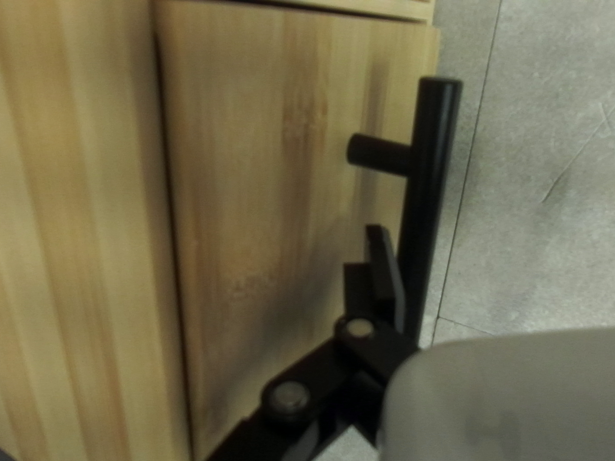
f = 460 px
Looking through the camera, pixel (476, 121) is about twenty centimetres away.
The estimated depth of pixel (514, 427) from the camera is six centimetres.
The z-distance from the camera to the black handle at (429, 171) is thirteen centimetres.
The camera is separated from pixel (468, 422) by seven centimetres.
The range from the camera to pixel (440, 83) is twelve centimetres.
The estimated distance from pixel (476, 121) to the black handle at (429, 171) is nine centimetres.
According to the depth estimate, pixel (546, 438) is six centimetres from the camera.
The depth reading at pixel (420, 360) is eight centimetres.
